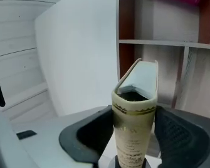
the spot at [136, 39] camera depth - 356 millimetres
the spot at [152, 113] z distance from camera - 84 millimetres
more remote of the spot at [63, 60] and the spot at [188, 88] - the spot at [63, 60]
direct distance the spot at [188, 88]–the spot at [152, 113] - 368 millimetres
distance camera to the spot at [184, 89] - 312 millimetres
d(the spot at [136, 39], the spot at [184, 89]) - 302 millimetres
